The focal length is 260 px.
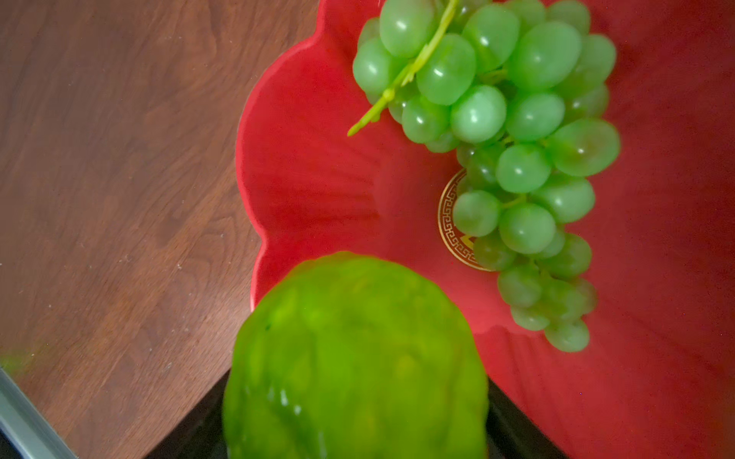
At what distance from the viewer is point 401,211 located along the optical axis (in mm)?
156

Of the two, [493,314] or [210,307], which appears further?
[210,307]

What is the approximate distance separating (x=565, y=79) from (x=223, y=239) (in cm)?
19.8

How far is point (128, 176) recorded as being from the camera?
0.638 feet

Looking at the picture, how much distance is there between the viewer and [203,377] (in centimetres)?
19.3

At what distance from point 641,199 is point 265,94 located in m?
0.190

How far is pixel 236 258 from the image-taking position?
0.182 metres

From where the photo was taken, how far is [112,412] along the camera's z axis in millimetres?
211

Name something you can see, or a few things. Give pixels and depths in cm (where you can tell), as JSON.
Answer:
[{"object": "gold emblem", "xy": [447, 222]}, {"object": "fruit bowl", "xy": [310, 166], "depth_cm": 13.3}]

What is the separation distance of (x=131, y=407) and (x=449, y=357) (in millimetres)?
271

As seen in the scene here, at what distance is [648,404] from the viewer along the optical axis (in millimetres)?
116

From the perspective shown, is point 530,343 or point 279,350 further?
point 530,343

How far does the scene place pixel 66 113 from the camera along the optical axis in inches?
7.94

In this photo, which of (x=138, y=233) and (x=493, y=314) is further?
(x=138, y=233)

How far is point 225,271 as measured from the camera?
0.184m

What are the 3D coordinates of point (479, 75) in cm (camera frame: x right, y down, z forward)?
(4.4, -4.8, 9.0)

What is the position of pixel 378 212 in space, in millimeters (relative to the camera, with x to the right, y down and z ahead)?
(15, -7, 158)

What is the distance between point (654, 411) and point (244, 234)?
0.753ft
